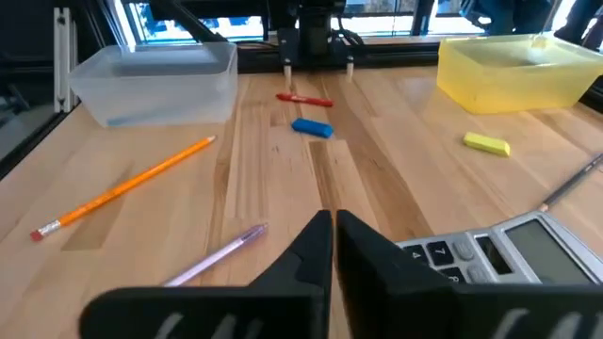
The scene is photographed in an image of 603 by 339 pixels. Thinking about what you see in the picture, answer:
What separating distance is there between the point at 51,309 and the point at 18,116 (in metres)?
0.33

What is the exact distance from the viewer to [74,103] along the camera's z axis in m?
0.42

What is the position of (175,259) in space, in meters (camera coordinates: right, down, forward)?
(-0.101, 0.068, 0.232)

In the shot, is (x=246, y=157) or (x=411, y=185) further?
(x=246, y=157)

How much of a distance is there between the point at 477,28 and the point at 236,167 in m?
3.45

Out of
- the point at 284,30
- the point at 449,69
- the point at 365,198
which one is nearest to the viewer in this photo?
the point at 365,198

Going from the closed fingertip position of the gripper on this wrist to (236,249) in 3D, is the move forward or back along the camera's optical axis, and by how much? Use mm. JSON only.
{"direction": "forward", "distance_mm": 130}

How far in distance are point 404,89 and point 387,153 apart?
0.593ft

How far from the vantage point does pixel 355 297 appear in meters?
0.08

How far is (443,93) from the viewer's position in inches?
18.28

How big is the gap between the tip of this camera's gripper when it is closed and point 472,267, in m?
0.14

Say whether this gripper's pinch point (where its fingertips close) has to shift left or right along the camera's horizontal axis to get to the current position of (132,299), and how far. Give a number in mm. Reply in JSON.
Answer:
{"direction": "left", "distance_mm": 31}

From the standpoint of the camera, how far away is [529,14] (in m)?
2.52

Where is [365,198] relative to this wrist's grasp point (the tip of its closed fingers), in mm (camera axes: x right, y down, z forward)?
(43, 8, 176)

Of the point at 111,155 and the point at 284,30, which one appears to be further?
the point at 284,30

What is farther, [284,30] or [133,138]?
[284,30]

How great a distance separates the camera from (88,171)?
0.31 meters

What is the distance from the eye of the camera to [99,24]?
0.45 metres

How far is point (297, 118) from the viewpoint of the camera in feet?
1.32

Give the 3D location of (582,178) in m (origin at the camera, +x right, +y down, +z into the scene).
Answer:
(0.281, 0.009, 0.309)

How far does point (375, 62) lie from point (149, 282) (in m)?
0.48

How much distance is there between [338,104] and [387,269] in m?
0.39

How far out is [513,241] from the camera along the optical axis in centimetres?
20.7

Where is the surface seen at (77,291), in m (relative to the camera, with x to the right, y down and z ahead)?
(-0.160, 0.085, 0.210)

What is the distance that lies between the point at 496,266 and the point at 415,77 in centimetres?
38.8

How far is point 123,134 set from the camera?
0.37 meters

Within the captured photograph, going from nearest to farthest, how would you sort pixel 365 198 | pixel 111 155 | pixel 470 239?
pixel 470 239 < pixel 365 198 < pixel 111 155
